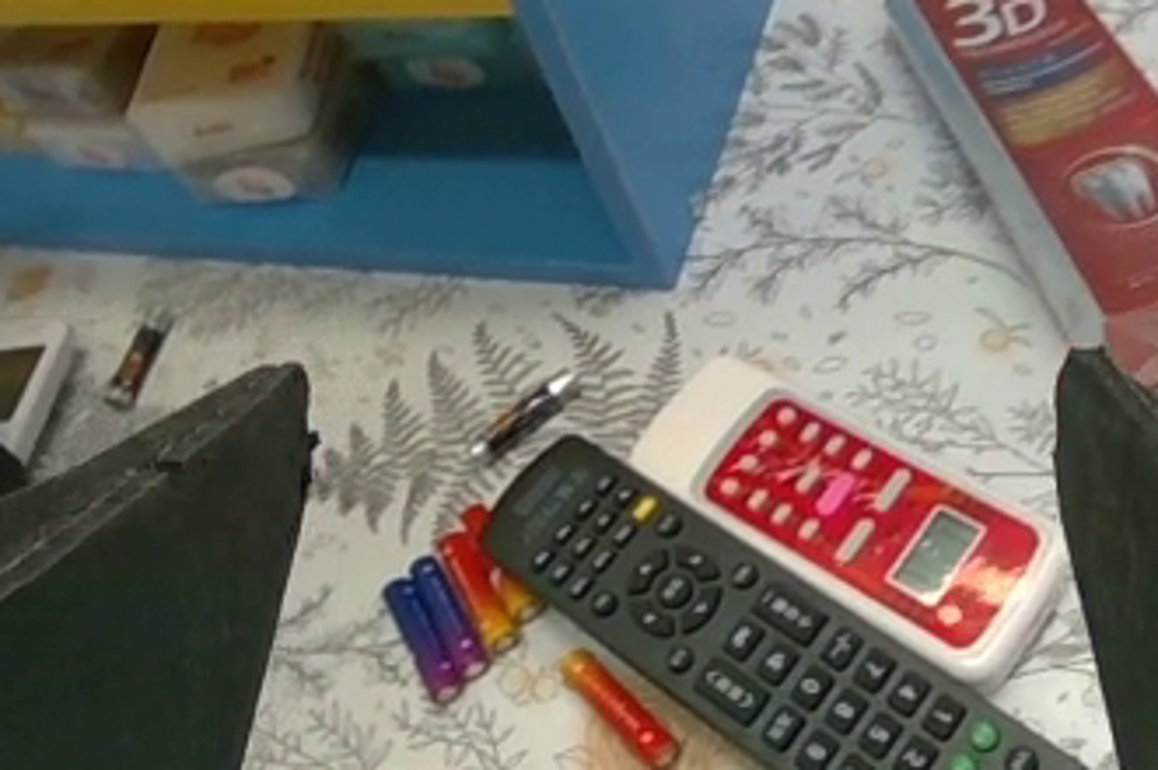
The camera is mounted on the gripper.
What size is the white remote control near 946,568 along its longest edge? Roughly is fine. Reply in plain English.

Around 5 in long.

I'm wondering whether the white remote control near 946,568 is less wide than 1 in. Write 1 for yes and 0 for no.

0

What distance separates the red-orange battery near 617,708 from the camera? Roughly is fine. Reply in plain English.

That's 15 in.

camera to the white remote control near 946,568 distance pls
Roughly is fine. Reply in plain English.

15 in from the camera.

